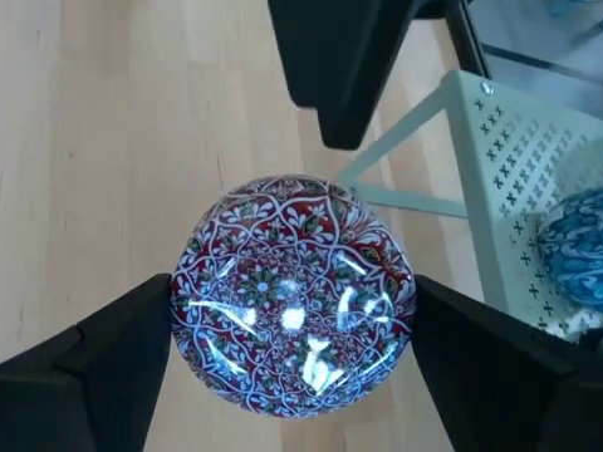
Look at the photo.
Operator: For alignment with the blue patterned ball near (597,236), would you move the gripper left or right?
Robot: Right
Operator: tcp to the blue patterned ball near (597,236) along the approach axis, how far
Give it in cm.
Robot: Around 7.1 centimeters
